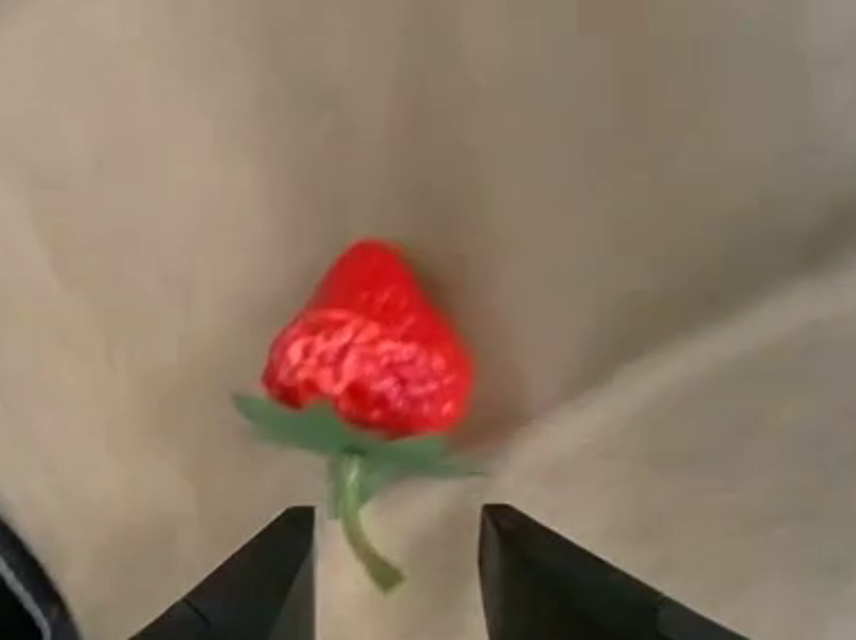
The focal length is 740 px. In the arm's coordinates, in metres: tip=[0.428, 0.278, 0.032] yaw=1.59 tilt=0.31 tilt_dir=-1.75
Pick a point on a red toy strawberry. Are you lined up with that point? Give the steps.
Red toy strawberry: at (371, 366)
Going straight down, the gripper lands at: (447, 457)
Gap right in the picture ≈ -0.008 m
Gap up in the picture ≈ 0.023 m
Picture right, in the arm's axes = (cos(yaw), sin(yaw)) = (cos(1.59), sin(1.59)) = (-0.019, 1.000)
Picture up, in the arm's axes = (-sin(yaw), cos(yaw)) = (-1.000, -0.019)
Move = gap right × picture right + gap up × picture up = -0.008 × (-0.019, 1.000) + 0.023 × (-1.000, -0.019) = (-0.023, -0.008) m
New position = tip + move = (0.428, 0.278) + (-0.023, -0.008) = (0.405, 0.270) m
Length of the move = √((-0.023)² + (-0.008)²) = 0.024 m
Lined up (within 0.02 m)? 0.024 ≥ 0.02, so no
